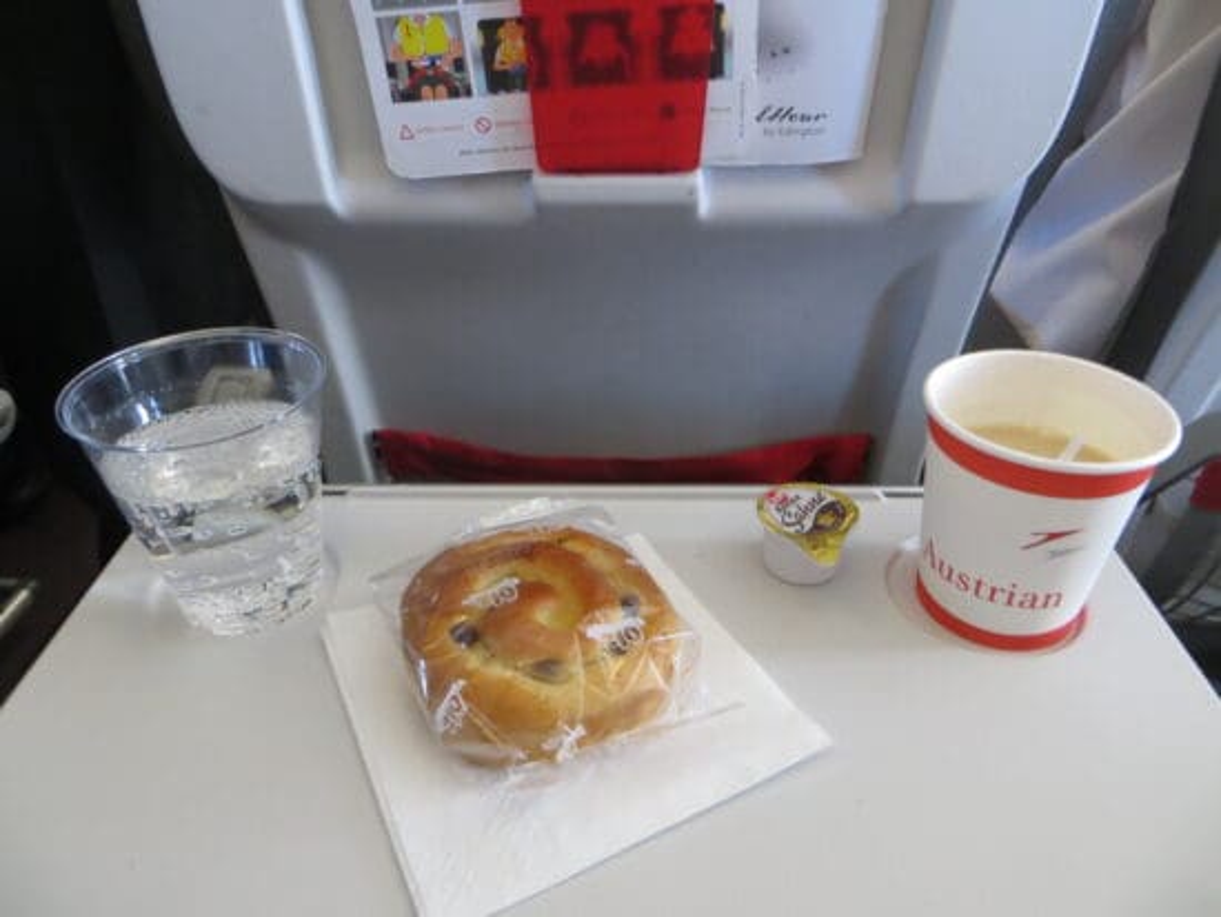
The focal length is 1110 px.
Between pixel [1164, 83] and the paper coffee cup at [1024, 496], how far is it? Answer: Roughly 204 millimeters.
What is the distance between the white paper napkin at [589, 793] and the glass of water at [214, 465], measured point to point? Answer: Roughly 162 millimeters.
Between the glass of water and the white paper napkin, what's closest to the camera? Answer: The white paper napkin.
